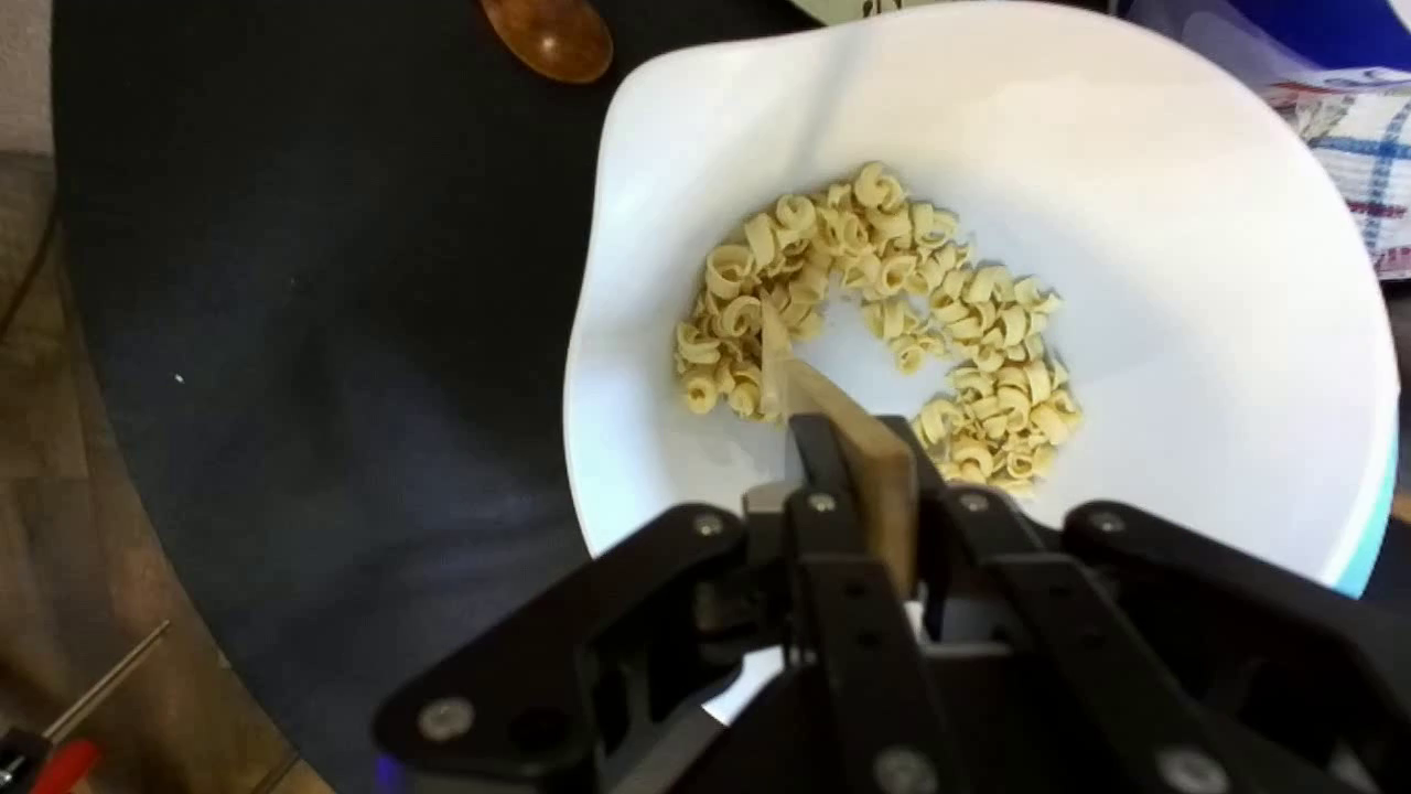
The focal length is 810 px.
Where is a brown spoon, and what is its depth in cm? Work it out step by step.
Location: (556, 36)
Endpoints: (504, 41), (612, 41)
Span in pixels = 612 − 504 = 108 px
True span ≈ 5.1 cm
Distance from the camera = focal length × true span / span in pixels = 810 × 5.1 / 108 = 38.2 cm
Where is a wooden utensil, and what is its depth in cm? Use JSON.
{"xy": [869, 470], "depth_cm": 14.1}
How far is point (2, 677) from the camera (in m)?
1.32
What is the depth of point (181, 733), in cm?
135.8
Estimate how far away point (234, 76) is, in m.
0.39
